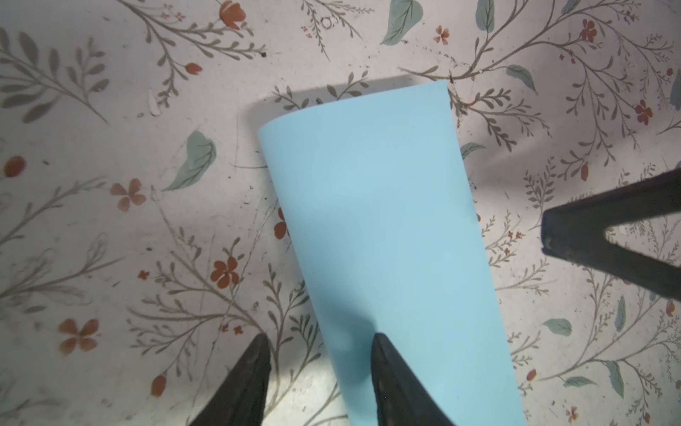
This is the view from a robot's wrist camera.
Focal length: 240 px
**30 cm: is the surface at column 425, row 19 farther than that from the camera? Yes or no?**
no

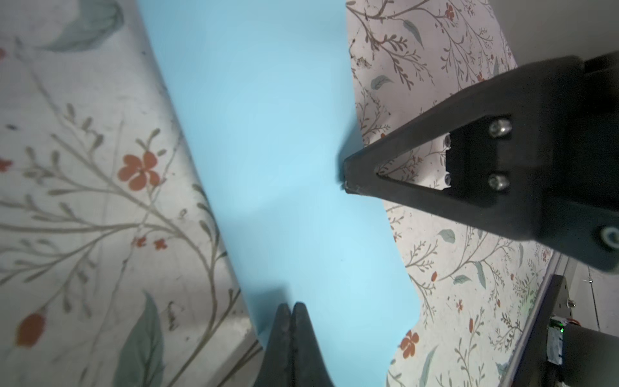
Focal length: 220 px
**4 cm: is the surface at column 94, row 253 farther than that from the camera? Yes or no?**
yes

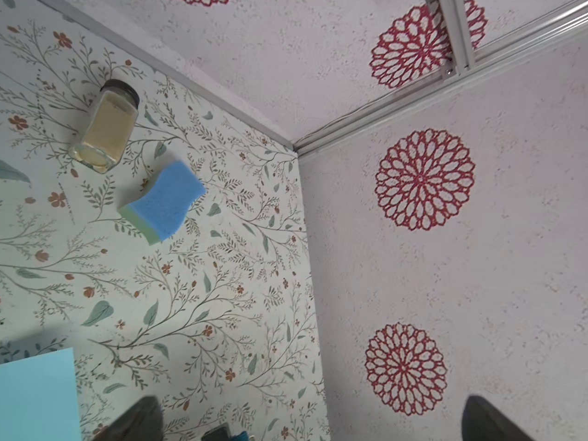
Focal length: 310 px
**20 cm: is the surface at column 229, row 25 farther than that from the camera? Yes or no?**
yes

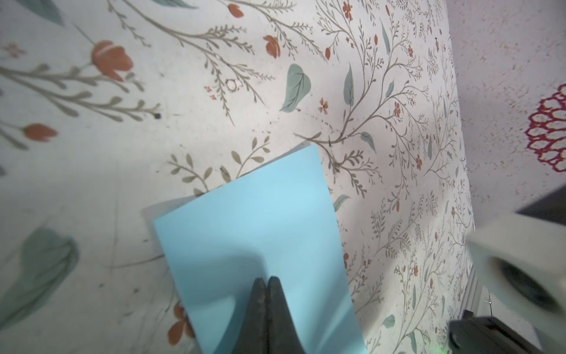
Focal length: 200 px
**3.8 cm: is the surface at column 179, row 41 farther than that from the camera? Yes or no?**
yes

